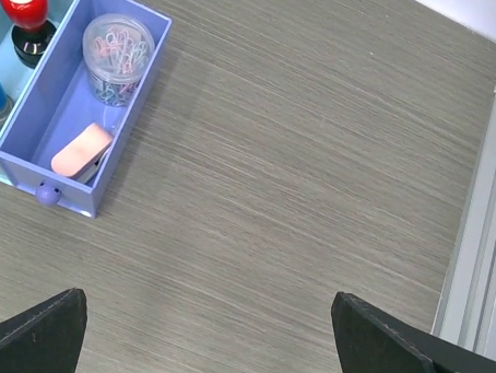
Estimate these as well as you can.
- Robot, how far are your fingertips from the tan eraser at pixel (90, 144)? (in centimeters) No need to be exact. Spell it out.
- Twenty-five centimetres.
